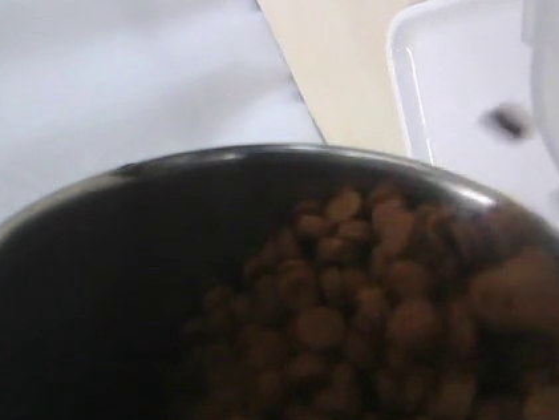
Say whether the spot at (541, 150) sits closer to the lens than the spot at (227, 19) does.
a) Yes b) No
Answer: a
Say whether the spot at (5, 3) sits closer to the lens than the spot at (260, 319) does.
a) Yes b) No
Answer: b
Say whether the spot at (533, 314) sits closer to the lens than the spot at (388, 168) does.
a) No b) Yes
Answer: b
Camera distance of the spot at (343, 336)?
a) 0.101 m b) 0.013 m c) 0.026 m d) 0.051 m
Answer: a
What is the true 3D distance from the spot at (5, 3) to the spot at (533, 314)?
a) 0.294 m b) 0.550 m
Answer: b
